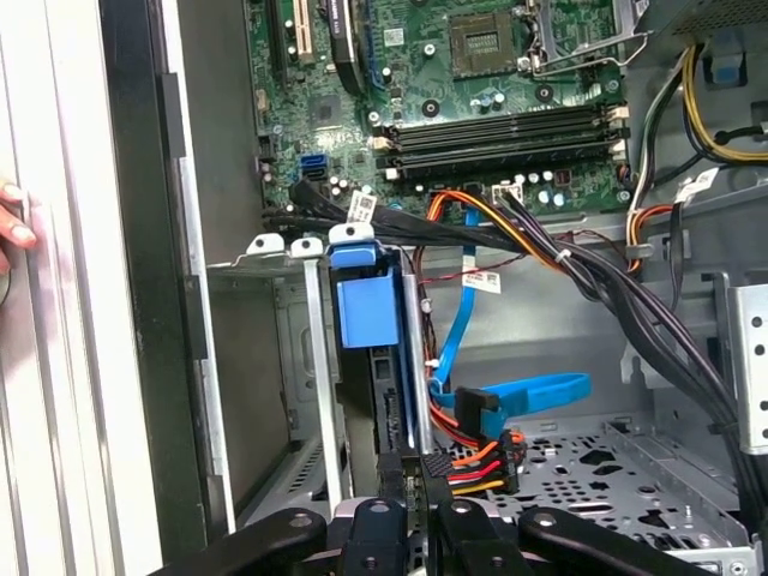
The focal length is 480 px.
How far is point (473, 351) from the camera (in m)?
0.338
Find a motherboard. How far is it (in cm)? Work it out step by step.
Position in the image: (399, 101)
Edge pixels: (256, 108), (625, 108)
Apparent size = 625 − 256 = 369 px
Physical size ≈ 24.1 cm
Distance = focal length × physical size / apparent size = 480 × 24.1 / 369 = 31.3 cm
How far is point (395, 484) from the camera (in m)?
0.138
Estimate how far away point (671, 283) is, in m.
0.250
